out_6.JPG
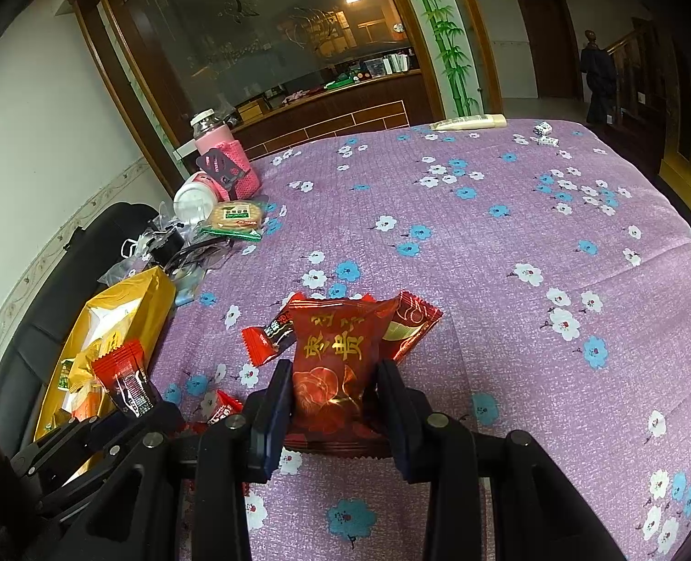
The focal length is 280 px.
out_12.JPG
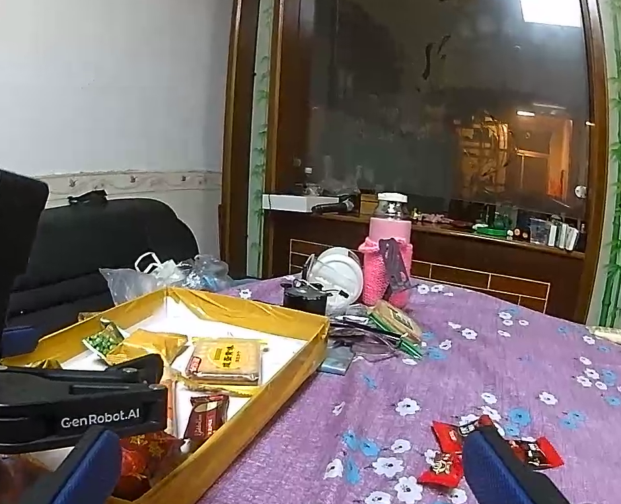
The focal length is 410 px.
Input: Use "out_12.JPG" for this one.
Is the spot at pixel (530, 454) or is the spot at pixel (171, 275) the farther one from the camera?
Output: spot at pixel (171, 275)
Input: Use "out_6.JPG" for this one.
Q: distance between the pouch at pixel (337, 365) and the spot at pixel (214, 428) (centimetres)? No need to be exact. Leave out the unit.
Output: 5
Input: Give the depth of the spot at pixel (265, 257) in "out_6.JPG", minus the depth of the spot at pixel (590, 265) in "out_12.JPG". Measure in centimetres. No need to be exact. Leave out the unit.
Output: -74
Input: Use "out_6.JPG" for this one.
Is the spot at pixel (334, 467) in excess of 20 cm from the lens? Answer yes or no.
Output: no
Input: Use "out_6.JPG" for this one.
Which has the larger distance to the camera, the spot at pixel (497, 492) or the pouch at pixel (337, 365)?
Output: pouch at pixel (337, 365)
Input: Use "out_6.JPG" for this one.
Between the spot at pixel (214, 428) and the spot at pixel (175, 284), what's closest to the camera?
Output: spot at pixel (214, 428)
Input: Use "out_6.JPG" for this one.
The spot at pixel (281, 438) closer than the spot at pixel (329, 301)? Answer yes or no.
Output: yes
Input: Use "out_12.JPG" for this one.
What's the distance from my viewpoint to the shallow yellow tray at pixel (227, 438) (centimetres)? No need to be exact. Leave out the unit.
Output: 24
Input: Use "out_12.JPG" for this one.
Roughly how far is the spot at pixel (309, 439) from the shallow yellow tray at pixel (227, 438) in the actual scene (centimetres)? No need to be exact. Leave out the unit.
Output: 8
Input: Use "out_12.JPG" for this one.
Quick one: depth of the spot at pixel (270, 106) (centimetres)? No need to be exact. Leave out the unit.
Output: 162
